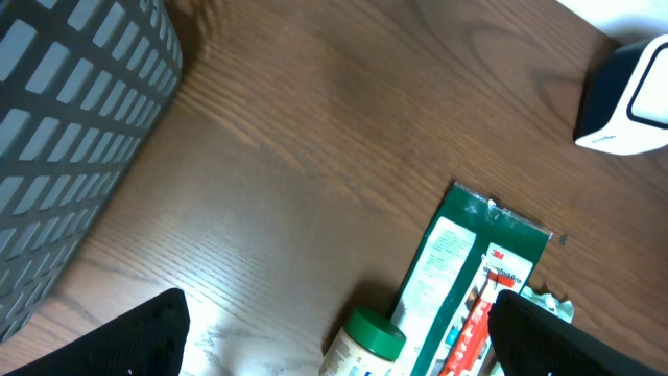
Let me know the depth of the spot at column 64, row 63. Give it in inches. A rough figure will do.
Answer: about 7 inches
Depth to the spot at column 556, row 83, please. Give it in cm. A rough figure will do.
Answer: about 44 centimetres
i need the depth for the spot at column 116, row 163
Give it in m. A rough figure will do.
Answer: about 0.31 metres
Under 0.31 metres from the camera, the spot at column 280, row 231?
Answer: no
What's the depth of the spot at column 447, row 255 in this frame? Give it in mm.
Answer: about 402 millimetres
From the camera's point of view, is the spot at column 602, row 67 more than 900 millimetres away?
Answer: no
